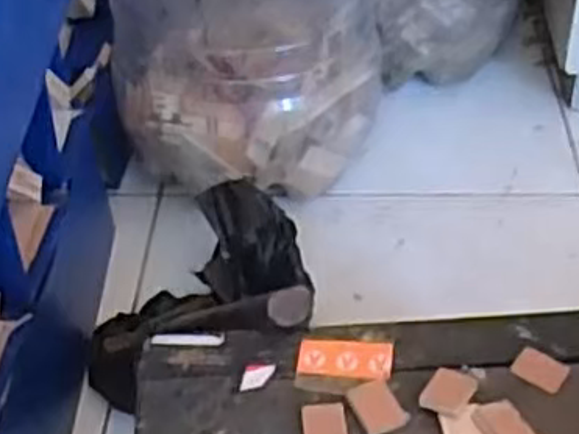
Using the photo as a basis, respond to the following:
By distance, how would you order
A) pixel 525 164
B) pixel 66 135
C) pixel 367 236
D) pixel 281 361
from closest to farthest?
1. pixel 281 361
2. pixel 66 135
3. pixel 367 236
4. pixel 525 164

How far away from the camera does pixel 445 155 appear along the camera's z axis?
0.948 metres

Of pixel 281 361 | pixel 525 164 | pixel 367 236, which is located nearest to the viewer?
pixel 281 361

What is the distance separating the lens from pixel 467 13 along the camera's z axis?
0.961m

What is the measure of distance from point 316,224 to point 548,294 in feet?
0.680

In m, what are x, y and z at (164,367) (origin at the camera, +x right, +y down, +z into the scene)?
(-0.061, 0.074, 0.471)

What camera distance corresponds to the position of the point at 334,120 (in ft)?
2.756

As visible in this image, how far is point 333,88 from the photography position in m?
0.825

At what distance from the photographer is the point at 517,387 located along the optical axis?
1.496 feet

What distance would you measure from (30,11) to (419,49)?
0.475 metres

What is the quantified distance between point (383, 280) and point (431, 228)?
0.082 metres

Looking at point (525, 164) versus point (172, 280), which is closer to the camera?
point (172, 280)

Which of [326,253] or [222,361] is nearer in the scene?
[222,361]

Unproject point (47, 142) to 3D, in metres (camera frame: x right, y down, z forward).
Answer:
(-0.176, -0.054, 0.703)

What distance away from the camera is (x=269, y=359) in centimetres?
47.4

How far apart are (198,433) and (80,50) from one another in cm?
54.3

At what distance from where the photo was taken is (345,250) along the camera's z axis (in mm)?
834

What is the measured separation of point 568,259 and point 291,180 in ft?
0.814

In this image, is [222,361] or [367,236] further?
[367,236]

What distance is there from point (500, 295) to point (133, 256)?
320mm

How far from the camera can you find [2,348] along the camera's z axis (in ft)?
1.945

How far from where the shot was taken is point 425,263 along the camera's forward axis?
83.2cm

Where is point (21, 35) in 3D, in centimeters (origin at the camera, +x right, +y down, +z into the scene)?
(-15.8, -10.7, 56.9)
